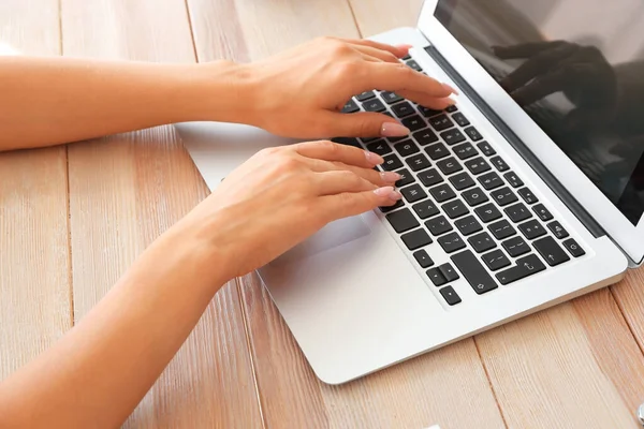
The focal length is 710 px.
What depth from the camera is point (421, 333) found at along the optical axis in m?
0.67

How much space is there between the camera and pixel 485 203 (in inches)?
30.0

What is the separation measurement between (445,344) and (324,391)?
0.12m

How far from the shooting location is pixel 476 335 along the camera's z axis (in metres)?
0.69

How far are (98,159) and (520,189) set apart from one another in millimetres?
481

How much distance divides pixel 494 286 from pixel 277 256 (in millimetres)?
218

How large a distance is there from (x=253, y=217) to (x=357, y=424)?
22 cm

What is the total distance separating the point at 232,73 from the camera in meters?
0.85

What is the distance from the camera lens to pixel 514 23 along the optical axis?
0.80m

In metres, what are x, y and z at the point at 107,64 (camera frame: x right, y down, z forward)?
(-0.25, -0.18, 0.83)

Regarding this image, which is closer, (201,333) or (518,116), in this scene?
(201,333)

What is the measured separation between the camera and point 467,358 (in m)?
0.67

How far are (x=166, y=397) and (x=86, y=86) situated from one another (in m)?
0.37

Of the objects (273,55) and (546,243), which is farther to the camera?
(273,55)

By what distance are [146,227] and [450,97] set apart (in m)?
0.40

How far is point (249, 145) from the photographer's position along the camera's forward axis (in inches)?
33.0

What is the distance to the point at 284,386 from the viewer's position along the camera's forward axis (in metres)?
0.65

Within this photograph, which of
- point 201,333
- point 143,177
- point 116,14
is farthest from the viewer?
point 116,14

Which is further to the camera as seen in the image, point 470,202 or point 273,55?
point 273,55

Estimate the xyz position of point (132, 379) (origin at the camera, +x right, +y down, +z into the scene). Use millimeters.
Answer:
(-164, 142, 612)

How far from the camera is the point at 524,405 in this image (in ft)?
2.11

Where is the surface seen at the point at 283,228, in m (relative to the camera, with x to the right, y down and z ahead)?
(-0.04, 0.01, 0.70)

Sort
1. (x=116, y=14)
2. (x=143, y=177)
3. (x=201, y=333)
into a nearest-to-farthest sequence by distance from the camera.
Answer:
(x=201, y=333), (x=143, y=177), (x=116, y=14)
